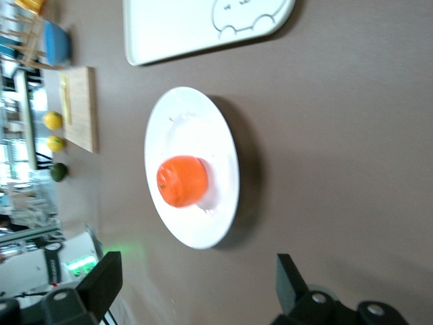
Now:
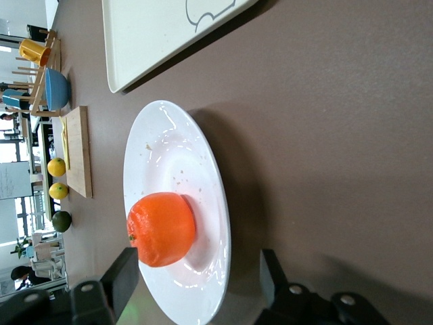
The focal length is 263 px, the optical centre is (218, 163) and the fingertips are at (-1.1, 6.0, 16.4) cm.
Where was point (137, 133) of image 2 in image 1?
[162, 107]
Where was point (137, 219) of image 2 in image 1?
[167, 174]
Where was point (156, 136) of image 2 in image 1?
[179, 112]
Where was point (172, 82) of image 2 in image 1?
[193, 70]
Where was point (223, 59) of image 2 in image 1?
[240, 64]
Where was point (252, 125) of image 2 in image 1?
[256, 115]
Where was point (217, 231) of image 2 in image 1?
[226, 186]
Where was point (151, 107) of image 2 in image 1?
[178, 91]
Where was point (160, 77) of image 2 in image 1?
[181, 63]
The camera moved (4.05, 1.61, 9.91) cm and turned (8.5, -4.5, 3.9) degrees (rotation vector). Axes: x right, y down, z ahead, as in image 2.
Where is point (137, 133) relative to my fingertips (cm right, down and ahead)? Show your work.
In image 1: (162, 107)
Lens distortion: small
Corrected for the turn = (162, 107) rotated by (-8.5, 4.5, -3.9) degrees = (182, 150)
Parallax in x = 182 − 137 = 45 px
Pixels from centre = 182 − 218 = -36 px
Depth = (focal length × move right − pixels from centre × move ahead) ÷ parallax = (263 × 4.05 − (-36) × 9.91) ÷ 45 = (1065.15 − (-356.76)) ÷ 45 = 1421.91 ÷ 45 = 31.6 cm
Right of the camera = (x − centre x) × depth ÷ focal length = (137 − 218) × 31.6 ÷ 263 = -9.7 cm
Down from the camera = (y − centre y) × depth ÷ focal length = (133 − 163) × 31.6 ÷ 263 = -3.6 cm
From the fingertips = (right, down, depth) − fingertips = (-9.7, -3.6, 31.6) − (-1.1, 6.0, 16.4) = (-8.6, -9.6, 15.2) cm
Between the fingers? no
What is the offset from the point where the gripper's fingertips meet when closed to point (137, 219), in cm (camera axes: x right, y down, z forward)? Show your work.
In image 1: (167, 174)
Lens distortion: small
Corrected for the turn = (167, 174) rotated by (-8.5, 4.5, -3.9) degrees = (190, 216)
Parallax in x = 190 − 137 = 53 px
Pixels from centre = 190 − 218 = -28 px
Depth = (focal length × move right − pixels from centre × move ahead) ÷ parallax = (263 × 4.05 − (-28) × 9.91) ÷ 53 = (1065.15 − (-277.48)) ÷ 53 = 1342.63 ÷ 53 = 25.3 cm
Right of the camera = (x − centre x) × depth ÷ focal length = (137 − 218) × 25.3 ÷ 263 = -7.8 cm
Down from the camera = (y − centre y) × depth ÷ focal length = (219 − 163) × 25.3 ÷ 263 = 5.4 cm
From the fingertips = (right, down, depth) − fingertips = (-7.8, 5.4, 25.3) − (-1.1, 6.0, 16.4) = (-6.7, -0.6, 8.9) cm
Between the fingers? no
